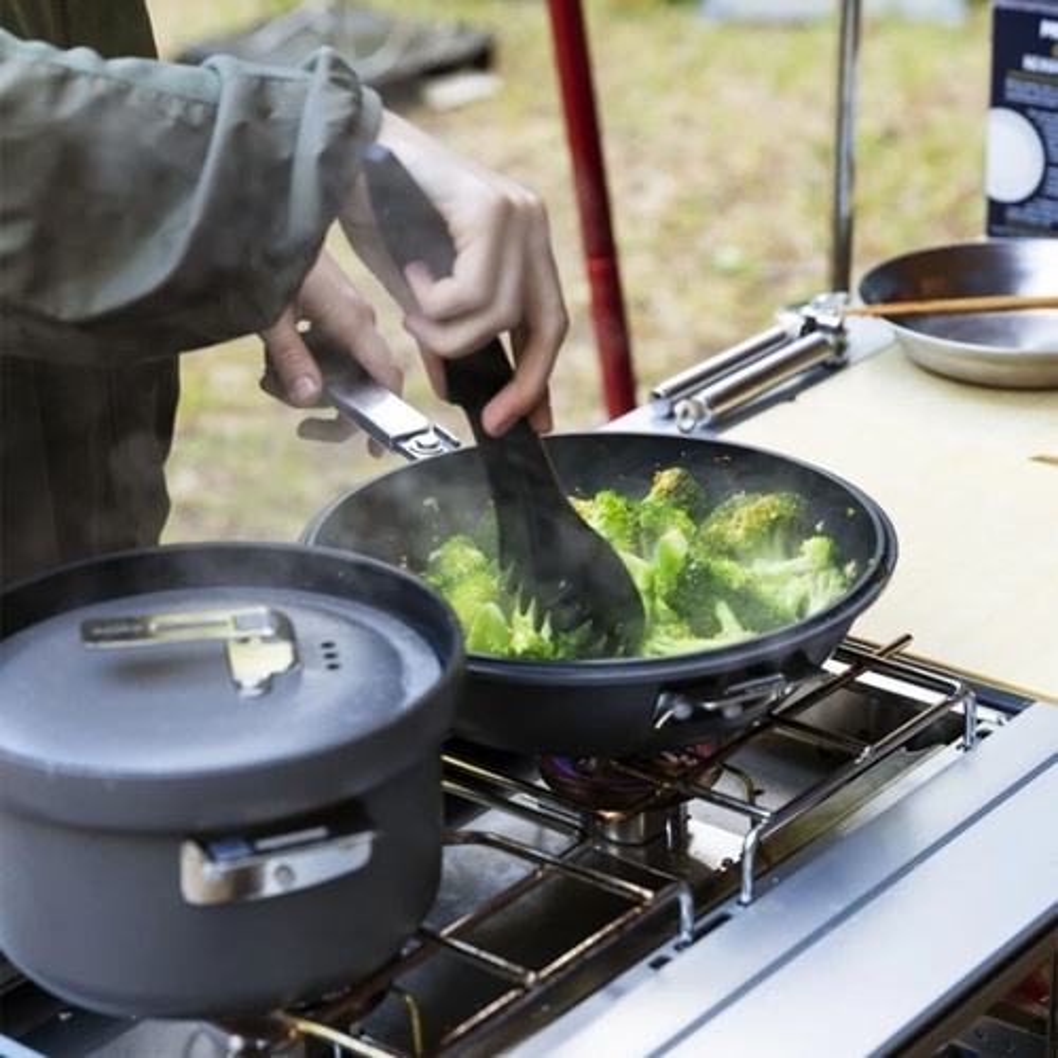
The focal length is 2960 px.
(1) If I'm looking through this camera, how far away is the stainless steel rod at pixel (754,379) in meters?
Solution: about 1.43 metres
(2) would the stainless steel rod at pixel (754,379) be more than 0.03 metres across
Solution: nope
